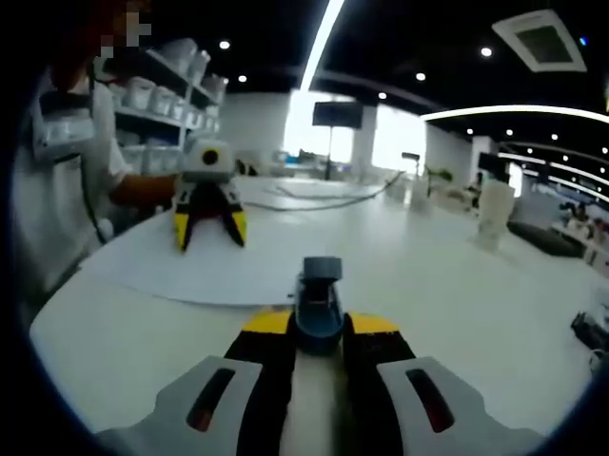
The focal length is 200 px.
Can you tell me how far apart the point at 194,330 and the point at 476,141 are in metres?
7.089

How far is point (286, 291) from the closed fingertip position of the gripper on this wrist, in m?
0.048

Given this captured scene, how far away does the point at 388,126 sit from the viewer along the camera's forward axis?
439.4 centimetres

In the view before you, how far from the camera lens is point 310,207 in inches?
17.71

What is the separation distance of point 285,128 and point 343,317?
4.661 meters

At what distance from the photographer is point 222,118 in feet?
12.829

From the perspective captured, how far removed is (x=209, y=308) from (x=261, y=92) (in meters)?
4.994

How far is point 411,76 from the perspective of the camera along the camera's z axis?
2.987 meters

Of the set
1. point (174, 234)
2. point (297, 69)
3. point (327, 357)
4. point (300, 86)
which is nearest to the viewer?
point (327, 357)

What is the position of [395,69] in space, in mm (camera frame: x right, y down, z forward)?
(1540, -2987, 2920)

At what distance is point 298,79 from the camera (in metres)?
3.846

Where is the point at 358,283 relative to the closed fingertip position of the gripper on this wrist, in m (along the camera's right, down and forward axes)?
(0.027, 0.002, 0.052)

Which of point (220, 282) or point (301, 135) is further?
point (301, 135)

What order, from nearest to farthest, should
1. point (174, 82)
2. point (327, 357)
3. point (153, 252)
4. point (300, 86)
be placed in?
point (327, 357) → point (153, 252) → point (174, 82) → point (300, 86)

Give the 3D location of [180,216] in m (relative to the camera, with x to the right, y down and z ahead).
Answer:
(-0.166, -0.007, 0.207)

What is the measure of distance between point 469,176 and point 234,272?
6978 mm

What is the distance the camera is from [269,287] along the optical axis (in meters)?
0.162

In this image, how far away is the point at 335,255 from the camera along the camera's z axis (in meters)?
0.235

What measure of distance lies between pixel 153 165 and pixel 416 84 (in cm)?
481.4

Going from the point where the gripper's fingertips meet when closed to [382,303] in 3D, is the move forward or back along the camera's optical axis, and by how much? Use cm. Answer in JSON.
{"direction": "forward", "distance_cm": 2.5}

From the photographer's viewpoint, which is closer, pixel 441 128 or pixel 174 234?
pixel 174 234

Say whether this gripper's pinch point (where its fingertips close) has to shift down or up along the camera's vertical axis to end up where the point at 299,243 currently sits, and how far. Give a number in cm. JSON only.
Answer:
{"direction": "up", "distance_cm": 2.8}

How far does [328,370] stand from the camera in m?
0.090

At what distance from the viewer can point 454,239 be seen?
32.3cm

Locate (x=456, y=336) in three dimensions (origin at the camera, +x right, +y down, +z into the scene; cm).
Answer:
(10.5, 8.7, 10.7)

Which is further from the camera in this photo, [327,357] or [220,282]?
[220,282]

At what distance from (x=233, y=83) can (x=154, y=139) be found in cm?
327.7
